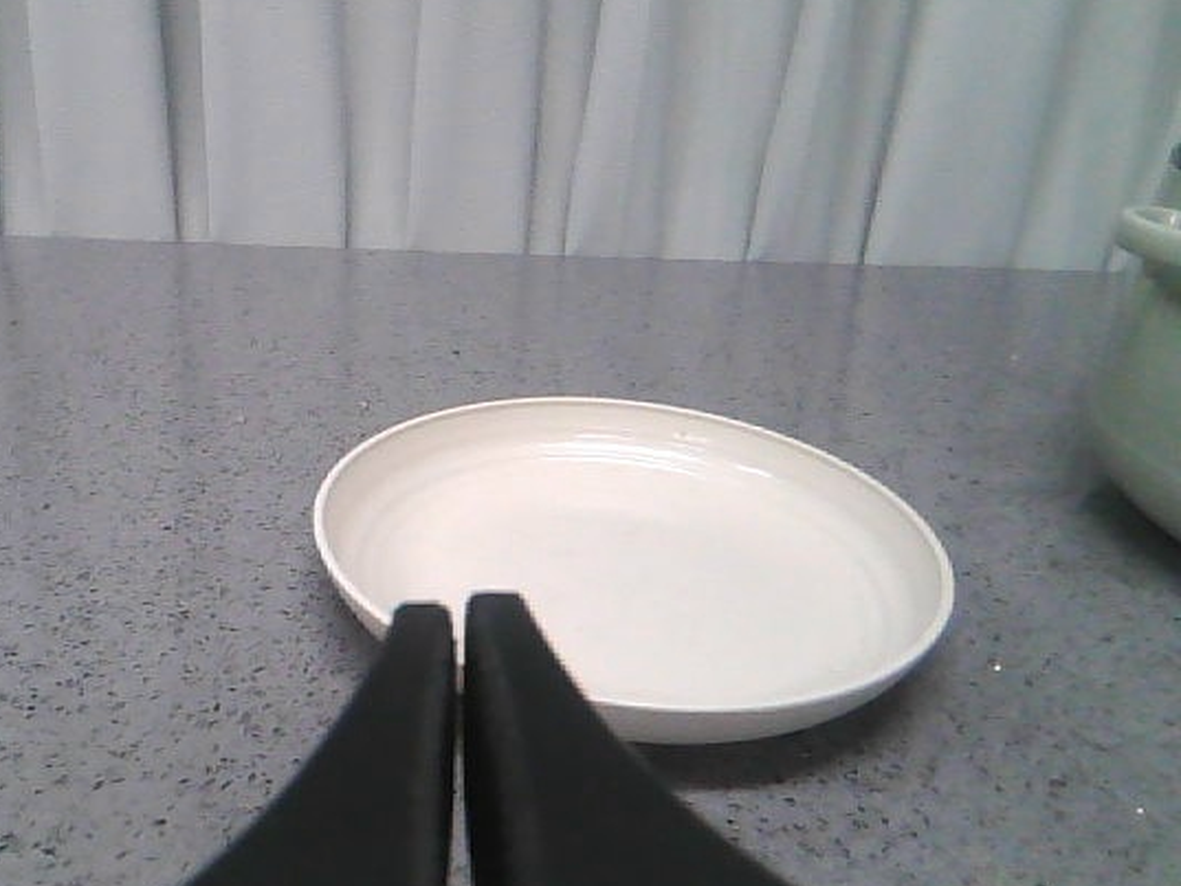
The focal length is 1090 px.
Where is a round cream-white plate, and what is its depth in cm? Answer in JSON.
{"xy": [656, 555], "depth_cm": 37.0}
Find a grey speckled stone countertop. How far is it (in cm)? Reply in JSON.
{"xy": [36, 486], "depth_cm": 41.9}
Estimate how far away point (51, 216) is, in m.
0.767
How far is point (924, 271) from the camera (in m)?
0.775
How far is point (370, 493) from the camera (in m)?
0.381
